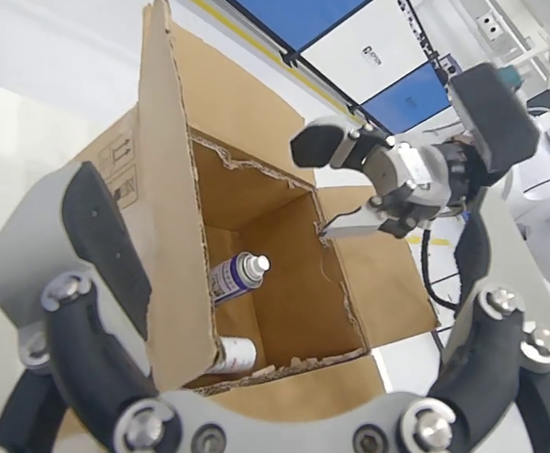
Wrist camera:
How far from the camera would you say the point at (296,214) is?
~57.2 cm
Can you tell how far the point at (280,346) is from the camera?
~56.0 cm
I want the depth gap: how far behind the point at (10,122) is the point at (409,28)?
~274.3 cm
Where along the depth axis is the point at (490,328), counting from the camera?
~7.8 cm
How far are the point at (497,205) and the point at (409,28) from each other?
~366.7 cm
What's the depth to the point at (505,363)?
~7.3 cm
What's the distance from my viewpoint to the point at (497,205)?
~10.7 cm
